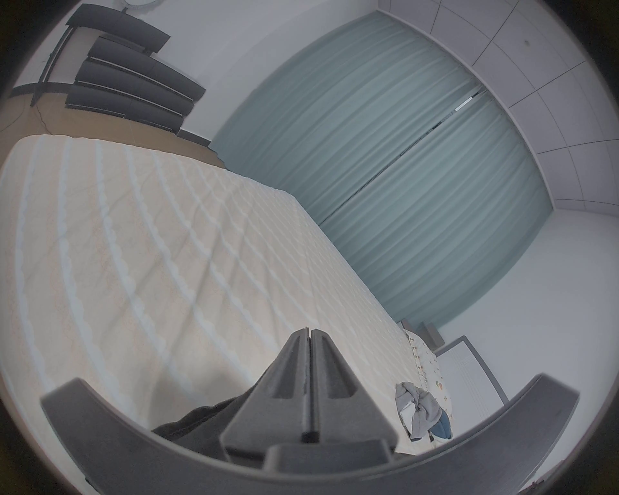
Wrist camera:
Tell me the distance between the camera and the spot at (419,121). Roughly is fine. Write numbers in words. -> one hundred ten centimetres
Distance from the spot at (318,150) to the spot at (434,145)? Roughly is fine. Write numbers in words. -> one hundred six centimetres
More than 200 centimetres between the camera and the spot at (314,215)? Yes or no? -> no
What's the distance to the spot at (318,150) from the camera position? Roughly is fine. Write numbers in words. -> one hundred forty centimetres
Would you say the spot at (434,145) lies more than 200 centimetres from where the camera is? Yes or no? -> no
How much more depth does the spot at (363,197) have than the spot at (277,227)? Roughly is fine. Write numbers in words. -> seventy-three centimetres
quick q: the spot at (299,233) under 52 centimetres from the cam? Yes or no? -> no
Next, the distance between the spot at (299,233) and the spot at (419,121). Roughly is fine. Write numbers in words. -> one hundred fifty-two centimetres
